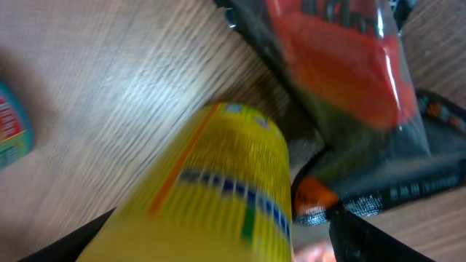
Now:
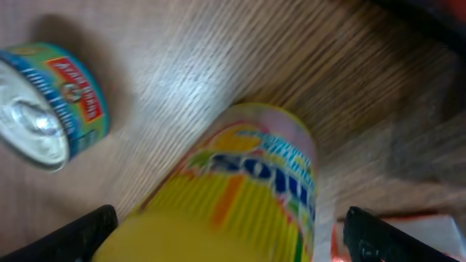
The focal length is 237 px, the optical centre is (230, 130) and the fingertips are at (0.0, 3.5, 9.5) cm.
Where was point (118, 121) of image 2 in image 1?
[41, 137]
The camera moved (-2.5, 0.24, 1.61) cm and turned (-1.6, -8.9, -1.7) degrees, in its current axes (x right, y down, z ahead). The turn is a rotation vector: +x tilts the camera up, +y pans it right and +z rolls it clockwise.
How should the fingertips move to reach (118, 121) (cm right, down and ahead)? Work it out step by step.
Same point in image 1: (41, 137)
Lens distortion: small, but there's too little parallax to triangulate reliably
Depth by eye ≈ 15.6 cm
Right of the camera = (x - centre x) · depth / focal length = (118 - 230) · 15.6 / 237 = -7.4 cm
Down from the camera = (y - centre y) · depth / focal length = (121 - 130) · 15.6 / 237 = -0.6 cm
Offset = (right, down, depth) - fingertips = (-7.4, -0.6, 15.6) - (0.0, 3.5, 9.5) = (-7.4, -4.1, 6.1) cm
Is that point where the fingertips would close? no
